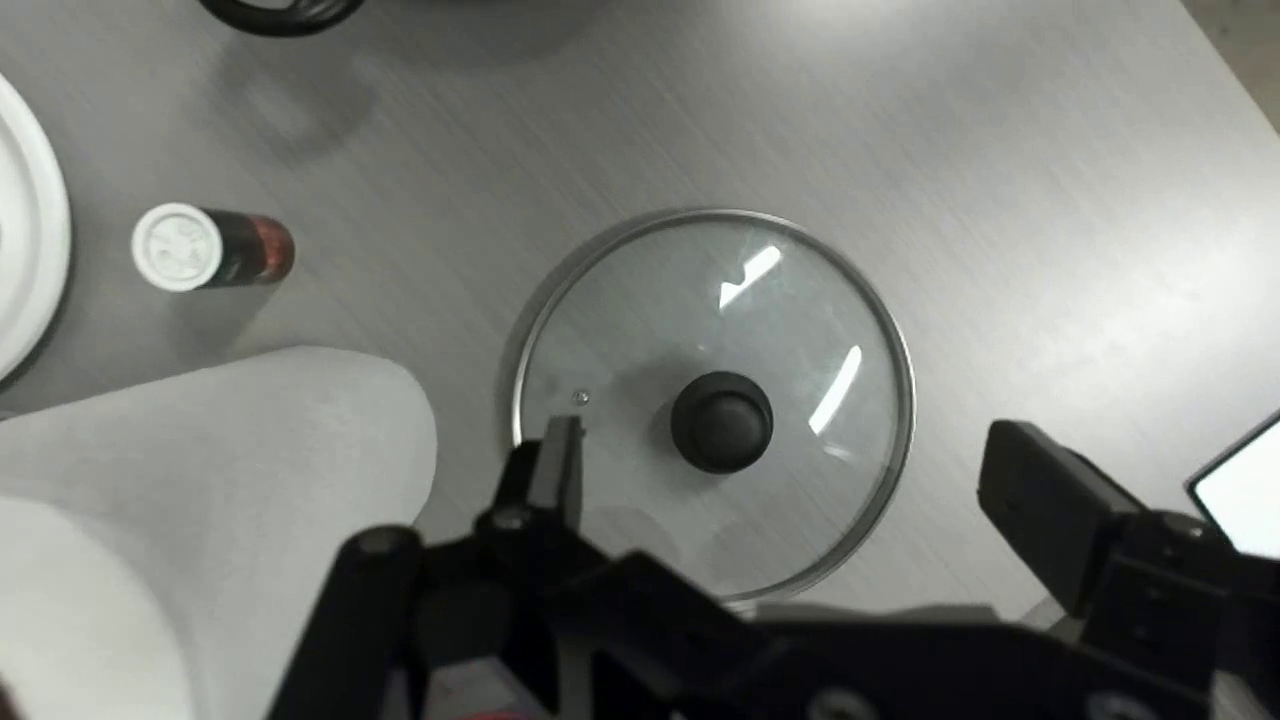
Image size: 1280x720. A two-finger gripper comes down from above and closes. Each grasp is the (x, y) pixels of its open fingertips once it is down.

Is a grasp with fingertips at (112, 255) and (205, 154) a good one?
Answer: No

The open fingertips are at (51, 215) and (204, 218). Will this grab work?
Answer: No

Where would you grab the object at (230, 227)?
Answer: [[209, 311], [213, 189]]

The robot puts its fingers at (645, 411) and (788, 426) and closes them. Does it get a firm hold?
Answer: Yes

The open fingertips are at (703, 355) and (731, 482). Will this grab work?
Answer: Yes

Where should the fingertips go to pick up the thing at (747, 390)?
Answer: [[662, 460], [775, 376]]

